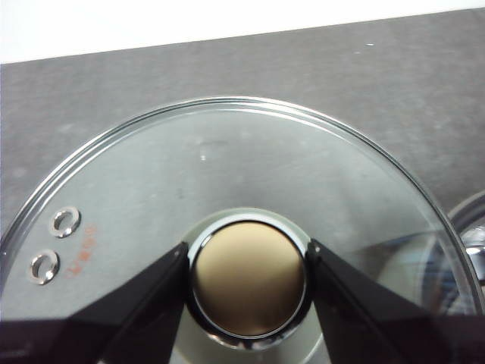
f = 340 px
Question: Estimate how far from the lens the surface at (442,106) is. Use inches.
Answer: Approx. 19.2 in.

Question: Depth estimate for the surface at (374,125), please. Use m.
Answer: Approx. 0.480 m.

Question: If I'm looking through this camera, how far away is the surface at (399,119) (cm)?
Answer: Approx. 48.2 cm.

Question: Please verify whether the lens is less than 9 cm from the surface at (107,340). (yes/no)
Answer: Yes.

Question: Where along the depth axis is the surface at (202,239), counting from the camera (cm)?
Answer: Approx. 11.4 cm.

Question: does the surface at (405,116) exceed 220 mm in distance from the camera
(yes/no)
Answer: Yes.

